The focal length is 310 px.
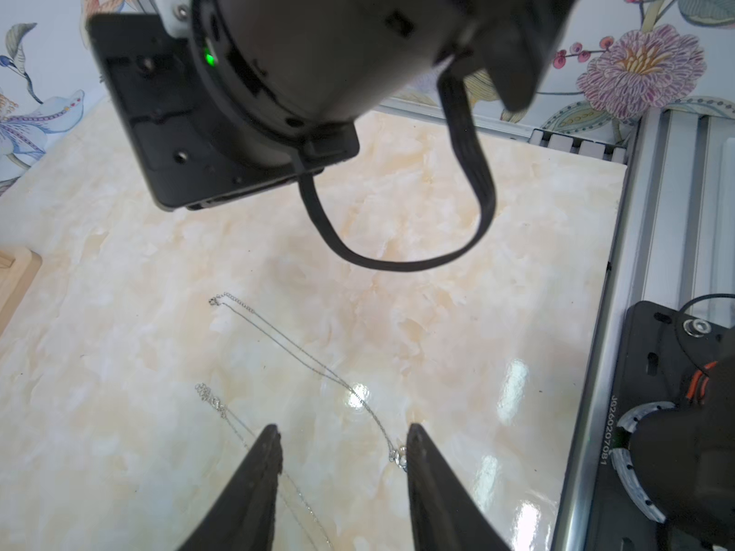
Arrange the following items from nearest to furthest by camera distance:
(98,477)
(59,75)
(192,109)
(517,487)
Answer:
(192,109), (517,487), (98,477), (59,75)

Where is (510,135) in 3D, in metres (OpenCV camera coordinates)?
(0.167, -0.155, 0.374)

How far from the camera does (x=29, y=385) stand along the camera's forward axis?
272 millimetres

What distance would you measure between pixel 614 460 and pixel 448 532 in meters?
0.210

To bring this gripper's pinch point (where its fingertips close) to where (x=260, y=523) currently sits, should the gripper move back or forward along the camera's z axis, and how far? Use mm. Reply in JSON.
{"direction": "back", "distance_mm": 20}

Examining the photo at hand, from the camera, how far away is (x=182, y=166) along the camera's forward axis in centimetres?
11.3

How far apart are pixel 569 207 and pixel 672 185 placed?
9.1cm

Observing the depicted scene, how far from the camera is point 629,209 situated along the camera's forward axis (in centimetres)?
29.3

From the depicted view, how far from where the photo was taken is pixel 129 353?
277 mm

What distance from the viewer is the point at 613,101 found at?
13.67 inches

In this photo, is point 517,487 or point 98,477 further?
point 98,477

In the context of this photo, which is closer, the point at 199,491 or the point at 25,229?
the point at 199,491

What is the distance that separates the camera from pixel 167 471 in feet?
0.767

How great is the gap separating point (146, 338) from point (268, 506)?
27.3cm

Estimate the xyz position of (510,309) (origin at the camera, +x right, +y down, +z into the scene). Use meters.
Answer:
(0.116, 0.026, 0.263)

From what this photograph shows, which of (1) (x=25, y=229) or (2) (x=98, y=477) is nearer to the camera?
(2) (x=98, y=477)

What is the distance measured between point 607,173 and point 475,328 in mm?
197

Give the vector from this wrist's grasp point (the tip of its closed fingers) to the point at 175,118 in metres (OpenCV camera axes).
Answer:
(-0.066, -0.104, 0.015)

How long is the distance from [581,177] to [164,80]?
34.4 cm

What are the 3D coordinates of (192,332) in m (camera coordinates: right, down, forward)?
(-0.165, 0.050, 0.280)

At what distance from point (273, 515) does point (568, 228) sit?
30.4 centimetres

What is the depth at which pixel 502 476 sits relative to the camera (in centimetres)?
21.7

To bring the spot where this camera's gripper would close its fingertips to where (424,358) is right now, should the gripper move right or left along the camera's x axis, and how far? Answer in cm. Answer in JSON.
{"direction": "right", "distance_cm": 5.2}

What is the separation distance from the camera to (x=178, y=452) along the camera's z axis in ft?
0.782

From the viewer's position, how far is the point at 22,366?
0.919 feet

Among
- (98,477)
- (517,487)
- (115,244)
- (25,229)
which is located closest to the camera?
(517,487)

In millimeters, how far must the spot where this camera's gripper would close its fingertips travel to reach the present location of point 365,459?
152
